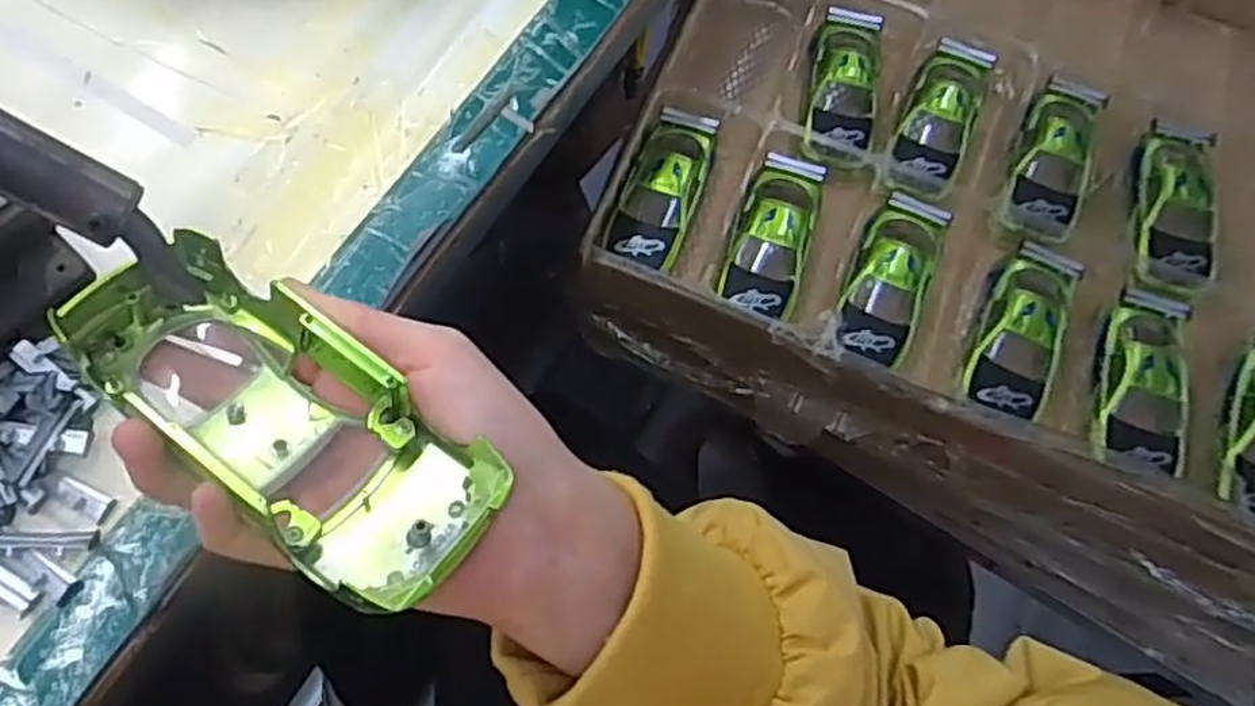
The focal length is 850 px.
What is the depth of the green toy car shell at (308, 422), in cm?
24.2
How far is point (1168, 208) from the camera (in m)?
0.58
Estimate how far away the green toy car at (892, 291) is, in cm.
57.5
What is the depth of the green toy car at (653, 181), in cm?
59.2
